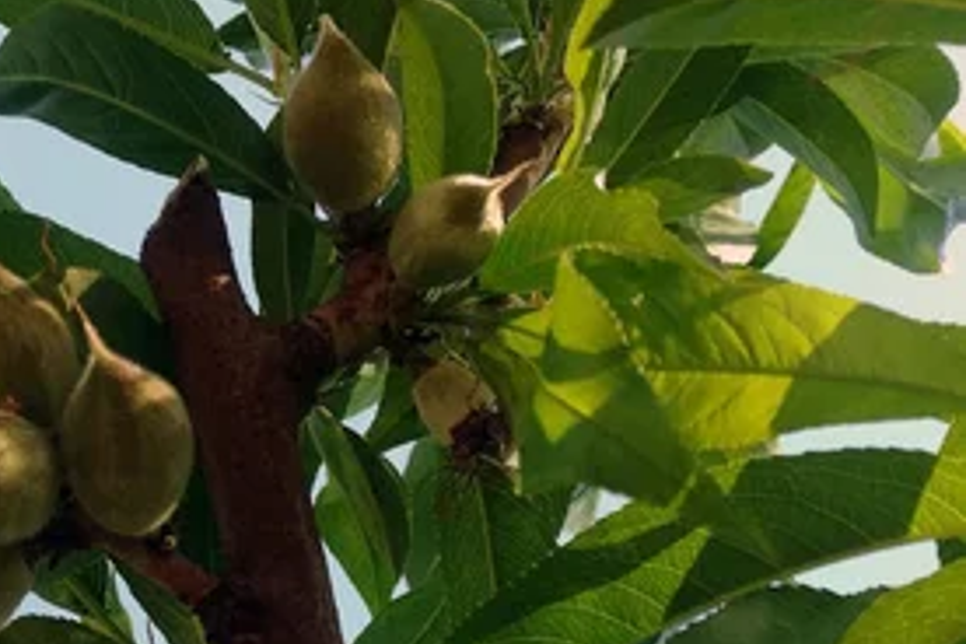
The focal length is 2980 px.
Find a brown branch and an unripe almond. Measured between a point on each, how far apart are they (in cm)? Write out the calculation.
Brown branch: at (274, 596), depth ~ 44.9 cm
Unripe almond: at (127, 442), depth ~ 41.2 cm
Difference in the image plane ~ 3.0 cm
Depth difference = 44.9 - 41.2 = 3.7 cm
Straight-line distance = sqrt(difference in the image plane**2 + depth difference**2) = sqrt(3.0**2 + 3.7**2) = 4.8 cm
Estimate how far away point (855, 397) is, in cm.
37.4
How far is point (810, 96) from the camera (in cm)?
56.0
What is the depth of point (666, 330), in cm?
38.2
